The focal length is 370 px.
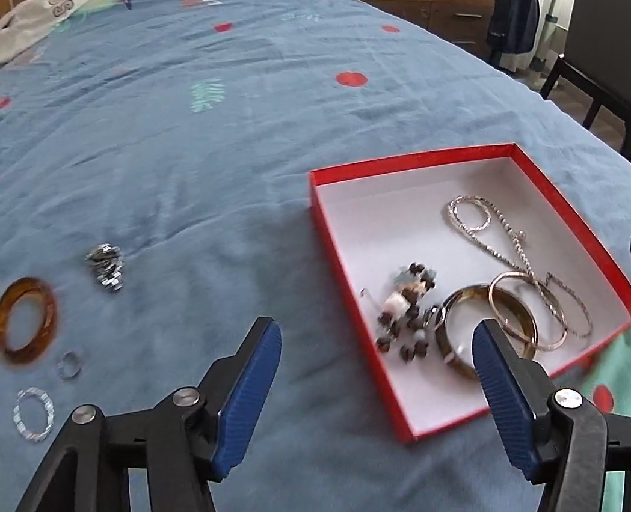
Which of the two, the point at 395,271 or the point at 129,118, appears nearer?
the point at 395,271

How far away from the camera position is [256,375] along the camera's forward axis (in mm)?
99

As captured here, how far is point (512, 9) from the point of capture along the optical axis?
3.898 feet

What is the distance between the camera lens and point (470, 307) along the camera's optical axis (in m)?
0.25

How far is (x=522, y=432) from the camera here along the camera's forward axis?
0.07m

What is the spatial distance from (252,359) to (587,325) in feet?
0.85

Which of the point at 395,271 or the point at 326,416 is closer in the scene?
the point at 326,416

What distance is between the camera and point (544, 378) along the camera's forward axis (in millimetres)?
77

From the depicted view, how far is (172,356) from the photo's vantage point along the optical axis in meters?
0.23

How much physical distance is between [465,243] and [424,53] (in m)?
0.44

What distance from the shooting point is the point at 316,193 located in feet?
0.88

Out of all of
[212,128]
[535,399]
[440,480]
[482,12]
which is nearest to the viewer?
[535,399]

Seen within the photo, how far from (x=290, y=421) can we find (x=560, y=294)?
22.4cm

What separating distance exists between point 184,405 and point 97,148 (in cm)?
41.7

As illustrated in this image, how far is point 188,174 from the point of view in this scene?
0.34 meters

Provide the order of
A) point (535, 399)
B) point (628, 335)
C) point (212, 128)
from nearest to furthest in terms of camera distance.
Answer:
point (535, 399)
point (628, 335)
point (212, 128)

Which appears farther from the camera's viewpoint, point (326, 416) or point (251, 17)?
point (251, 17)

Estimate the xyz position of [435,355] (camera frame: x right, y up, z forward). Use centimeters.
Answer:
(7.7, -6.7, 22.8)

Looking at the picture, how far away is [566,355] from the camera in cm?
21.5

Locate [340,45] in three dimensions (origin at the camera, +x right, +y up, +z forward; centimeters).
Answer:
(3.3, 36.4, 56.9)

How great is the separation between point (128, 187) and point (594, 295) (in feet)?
1.43

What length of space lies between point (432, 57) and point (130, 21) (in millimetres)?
827

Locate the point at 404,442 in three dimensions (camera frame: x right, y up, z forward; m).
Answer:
(0.048, -0.110, 0.192)
